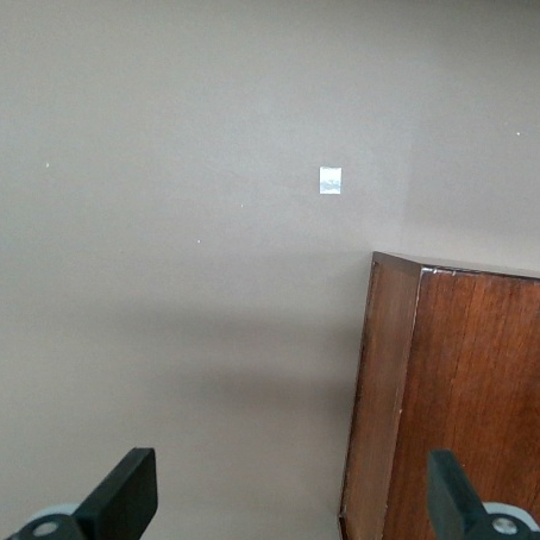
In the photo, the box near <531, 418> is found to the right of the gripper.
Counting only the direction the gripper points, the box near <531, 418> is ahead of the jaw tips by 19.2 centimeters.
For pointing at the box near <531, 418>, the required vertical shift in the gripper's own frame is down.
